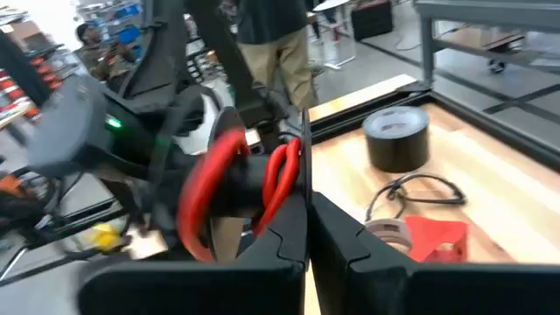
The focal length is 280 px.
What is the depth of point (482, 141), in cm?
48.1
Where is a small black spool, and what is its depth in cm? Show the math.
Pixel: (395, 127)
Edge pixels: (367, 140), (427, 140)
Span in the image = 427 - 367 = 60 px
Physical span ≈ 9.5 cm
Distance = focal length · physical span / span in the image = 280 · 9.5 / 60 = 44.3 cm
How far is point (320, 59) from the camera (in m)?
3.526
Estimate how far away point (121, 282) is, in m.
0.033
